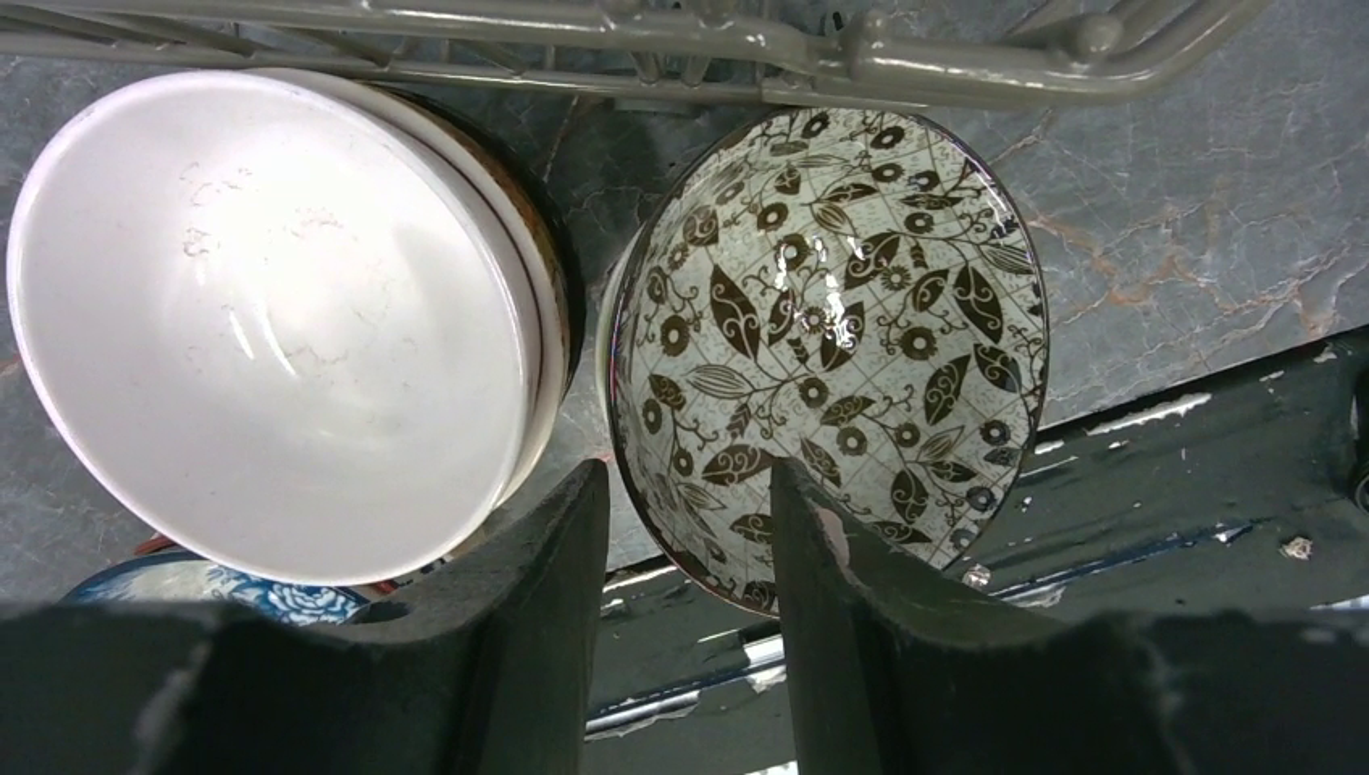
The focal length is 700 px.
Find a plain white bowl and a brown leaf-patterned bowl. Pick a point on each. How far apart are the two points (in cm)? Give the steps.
Plain white bowl: pixel (276, 323), depth ~ 18.6 cm
Brown leaf-patterned bowl: pixel (841, 309), depth ~ 20.3 cm
Offset in the image plane ~ 15.5 cm
Depth offset = 20.3 - 18.6 = 1.7 cm
Straight-line distance = sqrt(offset in the image plane**2 + depth offset**2) = sqrt(15.5**2 + 1.7**2) = 15.6 cm
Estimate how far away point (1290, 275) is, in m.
0.246
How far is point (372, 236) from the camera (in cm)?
17.6
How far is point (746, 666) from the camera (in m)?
0.299
